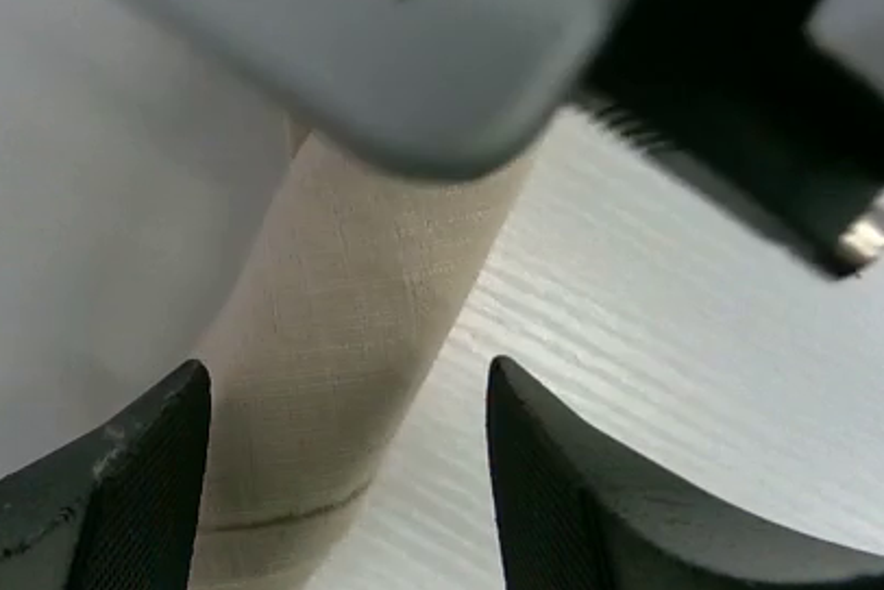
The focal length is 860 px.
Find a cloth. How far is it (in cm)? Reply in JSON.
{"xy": [364, 264], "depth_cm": 16.3}
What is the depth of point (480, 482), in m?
0.20
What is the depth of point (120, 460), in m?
0.10
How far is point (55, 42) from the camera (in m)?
0.19
